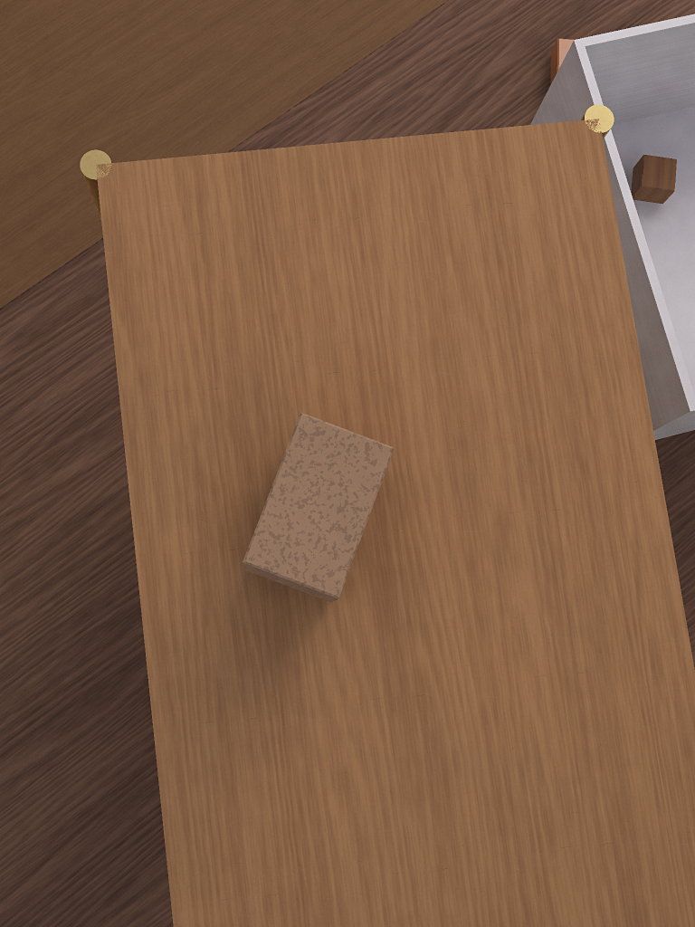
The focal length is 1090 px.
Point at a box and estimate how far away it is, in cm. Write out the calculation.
Location: (318, 508)
Opposite edges: (270, 490), (364, 525)
Size in pixels = sqrt((364 - 270)**2 + (525 - 490)**2) = 100 px
Physical size ~ 3.8 cm
Depth = focal length * physical size / size in pixels = 1090 * 3.8 / 100 = 41.4 cm
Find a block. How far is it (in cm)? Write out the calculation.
Location: (653, 178)
Opposite edges: (651, 202), (655, 156)
Size in pixels = sqrt((655 - 651)**2 + (202 - 156)**2) = 46 px
Physical size ~ 4.1 cm
Depth = focal length * physical size / size in pixels = 1090 * 4.1 / 46 = 97.2 cm
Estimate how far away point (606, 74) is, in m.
0.90
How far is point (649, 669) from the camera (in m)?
0.46
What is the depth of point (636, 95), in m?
0.96
